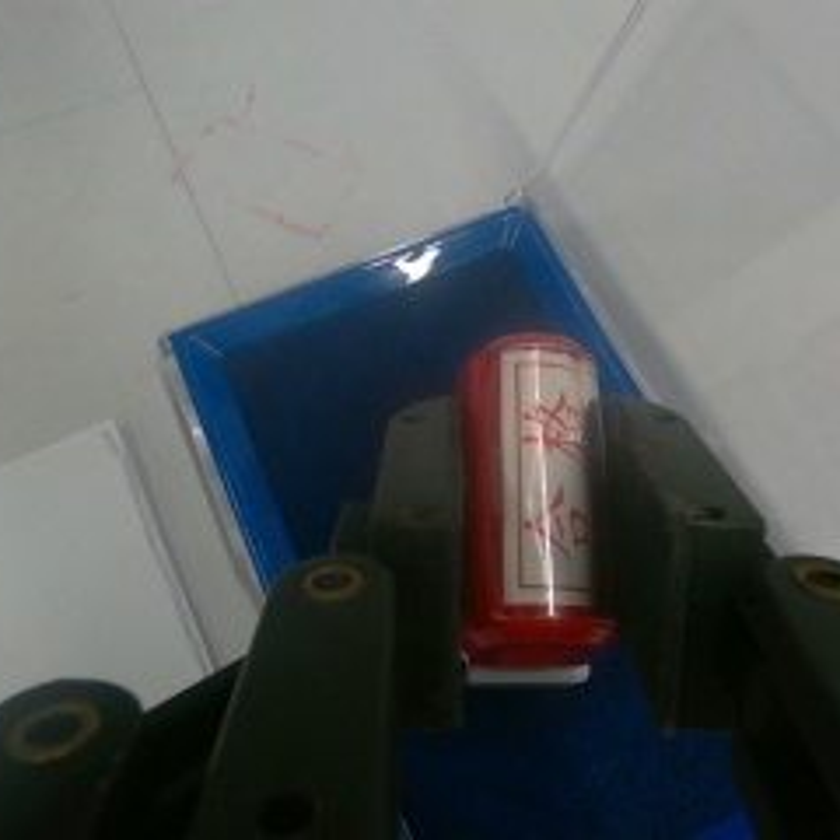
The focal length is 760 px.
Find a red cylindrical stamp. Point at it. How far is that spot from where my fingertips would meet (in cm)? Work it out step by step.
Where the fingertips would meet: pixel (524, 463), depth ≈ 11.2 cm
Red cylindrical stamp: pixel (530, 379), depth ≈ 9.5 cm
Ahead = object depth - fingertip depth = 9.5 - 11.2 = -1.7 cm
Right of the fingertips ≈ -0.1 cm
Down from the fingertips ≈ -1.1 cm
Distance = sqrt(ahead^2 + right^2 + down^2) = sqrt((-1.7)^2 + (-0.1)^2 + (-1.1)^2) = 2.0 cm
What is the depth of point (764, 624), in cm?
6.7
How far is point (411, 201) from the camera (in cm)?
19.0
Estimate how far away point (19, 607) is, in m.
0.146
